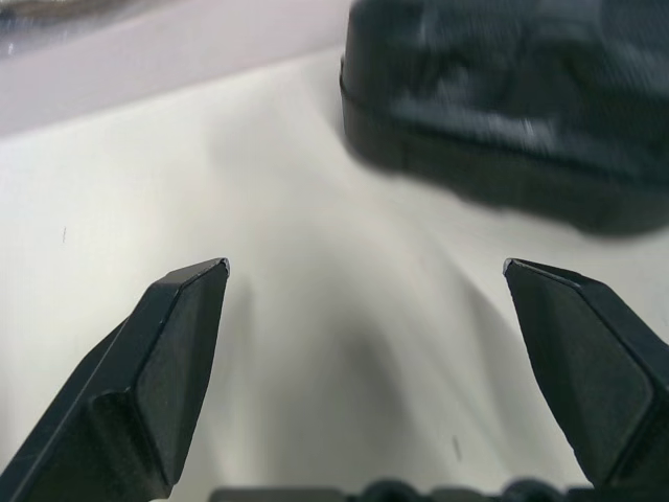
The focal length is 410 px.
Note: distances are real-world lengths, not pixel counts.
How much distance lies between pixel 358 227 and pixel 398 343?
45 millimetres

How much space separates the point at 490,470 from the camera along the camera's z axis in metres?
0.098

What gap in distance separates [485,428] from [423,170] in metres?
0.086

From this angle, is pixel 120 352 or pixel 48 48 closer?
pixel 120 352

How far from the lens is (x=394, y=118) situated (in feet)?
0.444

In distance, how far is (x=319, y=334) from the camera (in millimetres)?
120

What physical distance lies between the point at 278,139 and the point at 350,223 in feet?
0.178

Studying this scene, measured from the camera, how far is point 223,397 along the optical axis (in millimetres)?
109

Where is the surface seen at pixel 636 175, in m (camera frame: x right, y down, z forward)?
(0.087, -0.022, 0.117)

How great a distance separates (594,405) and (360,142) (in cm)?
11.4

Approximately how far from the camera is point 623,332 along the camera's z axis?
0.066 metres

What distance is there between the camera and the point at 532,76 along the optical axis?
0.380 feet

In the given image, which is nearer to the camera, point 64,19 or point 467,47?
point 467,47

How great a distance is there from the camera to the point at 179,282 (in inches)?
3.10

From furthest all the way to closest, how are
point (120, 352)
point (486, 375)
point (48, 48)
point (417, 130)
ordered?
point (48, 48)
point (417, 130)
point (486, 375)
point (120, 352)

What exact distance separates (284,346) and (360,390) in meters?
0.024

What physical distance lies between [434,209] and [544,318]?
68mm

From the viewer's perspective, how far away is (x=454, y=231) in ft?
0.472

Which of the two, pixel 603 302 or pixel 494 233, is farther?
pixel 494 233

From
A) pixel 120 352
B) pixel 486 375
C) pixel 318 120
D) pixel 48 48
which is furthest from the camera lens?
pixel 48 48

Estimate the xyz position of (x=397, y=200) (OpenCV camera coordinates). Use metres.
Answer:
(0.023, -0.019, 0.151)

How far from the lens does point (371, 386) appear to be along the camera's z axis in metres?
0.111

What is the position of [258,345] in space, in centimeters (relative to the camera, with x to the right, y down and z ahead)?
(-2.1, 2.7, 11.8)
